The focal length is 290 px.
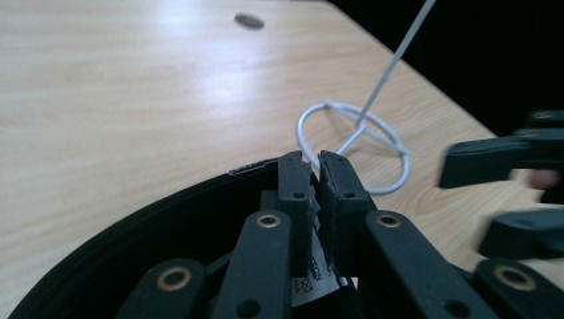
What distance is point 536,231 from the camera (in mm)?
89

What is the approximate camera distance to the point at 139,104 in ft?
0.931

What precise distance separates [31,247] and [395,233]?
220 mm

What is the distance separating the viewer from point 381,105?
411mm

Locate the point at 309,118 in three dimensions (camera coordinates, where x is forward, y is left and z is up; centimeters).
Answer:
(34.4, -3.2, 4.9)

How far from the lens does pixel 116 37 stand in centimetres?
34.3

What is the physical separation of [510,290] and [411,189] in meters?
0.283

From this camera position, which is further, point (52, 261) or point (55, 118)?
point (55, 118)

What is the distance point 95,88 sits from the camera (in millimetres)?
281

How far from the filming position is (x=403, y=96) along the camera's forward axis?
449 millimetres

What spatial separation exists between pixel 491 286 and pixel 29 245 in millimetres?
238

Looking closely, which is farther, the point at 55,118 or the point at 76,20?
the point at 76,20

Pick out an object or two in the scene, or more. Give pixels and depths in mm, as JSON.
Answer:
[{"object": "small round grey disc", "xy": [249, 21], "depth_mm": 467}]

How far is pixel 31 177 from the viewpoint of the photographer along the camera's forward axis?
8.20 inches

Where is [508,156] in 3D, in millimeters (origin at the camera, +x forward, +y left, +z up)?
(142, -112, 2)

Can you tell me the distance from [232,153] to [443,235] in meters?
0.224

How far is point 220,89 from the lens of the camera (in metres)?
0.334

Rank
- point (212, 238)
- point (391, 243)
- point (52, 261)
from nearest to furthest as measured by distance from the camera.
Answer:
1. point (391, 243)
2. point (212, 238)
3. point (52, 261)
